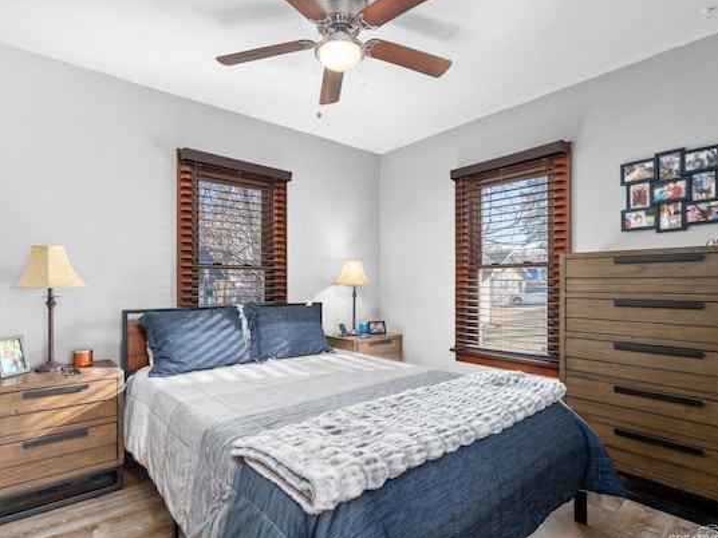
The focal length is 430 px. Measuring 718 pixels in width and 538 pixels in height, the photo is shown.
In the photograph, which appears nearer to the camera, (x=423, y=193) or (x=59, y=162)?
(x=59, y=162)

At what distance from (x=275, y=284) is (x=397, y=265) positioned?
1345 mm

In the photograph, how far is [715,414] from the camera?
86.0 inches

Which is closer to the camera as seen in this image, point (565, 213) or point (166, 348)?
point (166, 348)

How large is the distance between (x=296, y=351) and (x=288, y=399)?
1.15 meters

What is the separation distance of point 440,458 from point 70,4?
9.02ft

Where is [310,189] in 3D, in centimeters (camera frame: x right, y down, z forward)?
(-47, -75, 403)

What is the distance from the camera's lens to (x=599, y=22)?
2.41m

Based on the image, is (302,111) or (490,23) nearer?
(490,23)

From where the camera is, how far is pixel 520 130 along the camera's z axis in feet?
11.4

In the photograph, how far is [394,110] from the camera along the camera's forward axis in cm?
355

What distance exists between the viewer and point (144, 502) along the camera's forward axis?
90.9 inches

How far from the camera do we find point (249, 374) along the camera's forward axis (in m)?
2.58

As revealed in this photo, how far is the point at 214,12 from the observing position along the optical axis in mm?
2240

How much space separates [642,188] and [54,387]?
368cm

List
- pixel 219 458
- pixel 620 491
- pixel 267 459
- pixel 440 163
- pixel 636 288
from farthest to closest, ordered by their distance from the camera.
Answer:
pixel 440 163, pixel 636 288, pixel 620 491, pixel 219 458, pixel 267 459

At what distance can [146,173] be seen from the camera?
9.93 ft

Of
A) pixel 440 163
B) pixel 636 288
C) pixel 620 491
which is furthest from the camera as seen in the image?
pixel 440 163

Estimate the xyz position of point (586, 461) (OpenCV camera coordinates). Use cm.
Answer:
(106, 91, 205)

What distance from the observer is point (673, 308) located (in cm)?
233

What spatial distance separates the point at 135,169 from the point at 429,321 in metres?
2.80

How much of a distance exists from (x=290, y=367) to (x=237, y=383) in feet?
1.65

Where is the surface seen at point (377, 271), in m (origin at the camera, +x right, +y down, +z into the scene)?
(0.19, 0.02, 4.61)
